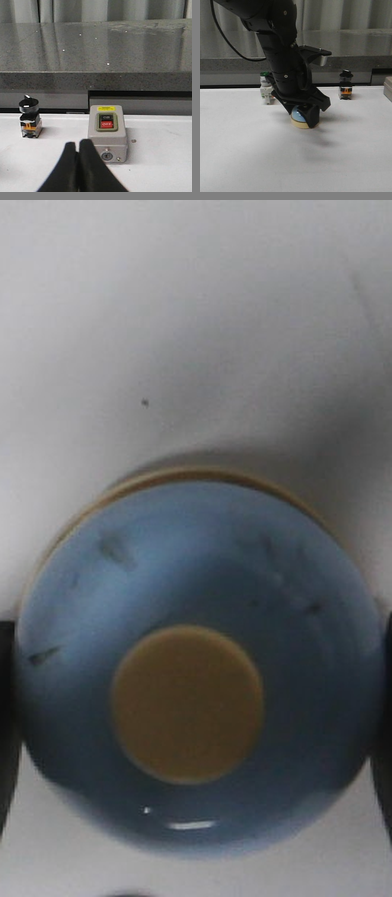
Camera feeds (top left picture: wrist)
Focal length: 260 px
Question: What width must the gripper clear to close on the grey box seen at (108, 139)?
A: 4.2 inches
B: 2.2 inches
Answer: B

